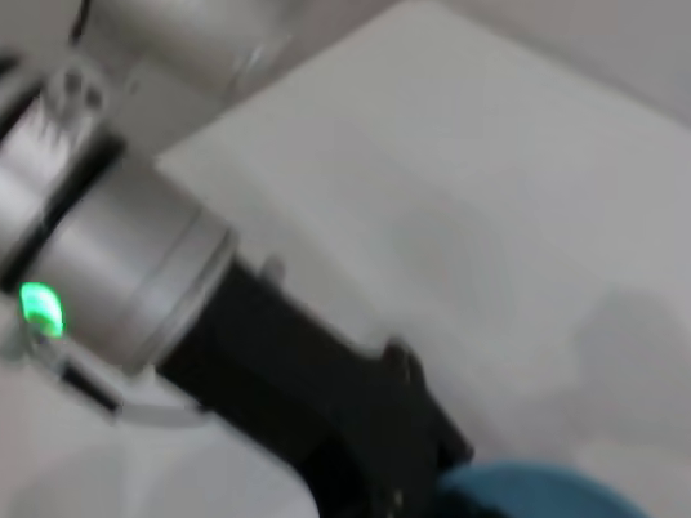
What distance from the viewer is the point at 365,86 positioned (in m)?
0.66

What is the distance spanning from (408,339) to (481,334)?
4.5 cm

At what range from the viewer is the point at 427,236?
519 millimetres

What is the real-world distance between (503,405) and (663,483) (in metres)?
0.09

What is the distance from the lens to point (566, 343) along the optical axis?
428 millimetres

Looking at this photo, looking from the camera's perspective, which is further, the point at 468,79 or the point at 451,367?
the point at 468,79

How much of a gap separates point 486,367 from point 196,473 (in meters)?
0.18

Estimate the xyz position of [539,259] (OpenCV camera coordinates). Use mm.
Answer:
(119, 0, 473)

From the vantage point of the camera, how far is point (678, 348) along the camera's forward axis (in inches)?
15.85

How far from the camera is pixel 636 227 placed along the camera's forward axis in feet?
1.52

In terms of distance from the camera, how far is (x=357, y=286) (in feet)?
1.67

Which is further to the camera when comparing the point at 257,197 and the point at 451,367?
the point at 257,197

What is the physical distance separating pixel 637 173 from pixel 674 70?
66 mm

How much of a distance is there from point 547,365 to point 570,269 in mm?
68

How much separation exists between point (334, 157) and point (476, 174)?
0.401 feet

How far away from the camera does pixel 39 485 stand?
1.613ft

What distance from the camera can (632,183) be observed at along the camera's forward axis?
48.8cm

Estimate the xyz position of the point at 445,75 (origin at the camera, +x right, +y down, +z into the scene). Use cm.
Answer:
(8.1, -14.9, 63.1)

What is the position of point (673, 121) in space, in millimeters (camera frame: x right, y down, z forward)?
(216, -90, 509)

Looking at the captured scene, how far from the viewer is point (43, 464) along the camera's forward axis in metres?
0.50
